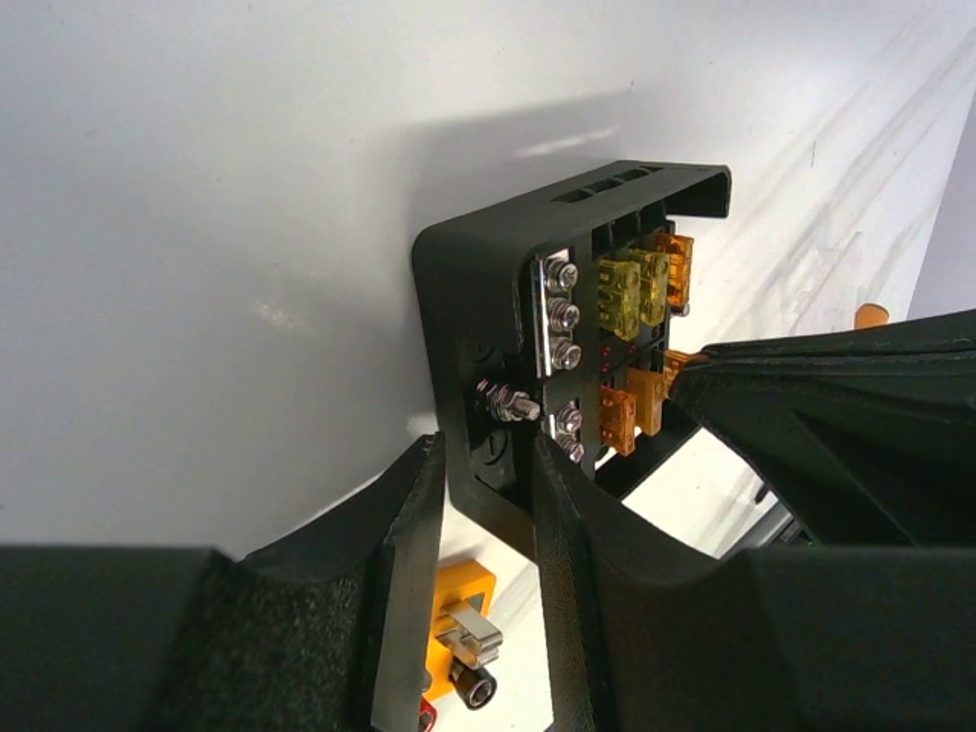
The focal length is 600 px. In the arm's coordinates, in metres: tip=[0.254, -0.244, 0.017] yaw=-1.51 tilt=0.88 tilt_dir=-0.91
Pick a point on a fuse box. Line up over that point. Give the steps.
Fuse box: at (496, 305)
Where the gripper would land: (463, 440)
Offset right in the picture ≈ -0.007 m (measured in the arm's xy plane; from this camera angle, the point appears right of the landing spot)
Offset up in the picture ≈ 0.042 m
Picture right, in the arm's axes = (cos(yaw), sin(yaw)) = (cos(-1.51), sin(-1.51)) = (0.061, -0.998)
Picture up, in the arm's axes = (-sin(yaw), cos(yaw)) = (0.998, 0.061)
Move = offset right × picture right + offset up × picture up = -0.007 × (0.061, -0.998) + 0.042 × (0.998, 0.061) = (0.041, 0.010) m
Target = tip + move = (0.254, -0.244) + (0.041, 0.010) = (0.295, -0.234) m
Length of the move = √(0.041² + 0.010²) = 0.042 m
Lined up before the move (within 0.02 m)? 0.042 ≥ 0.02, so no
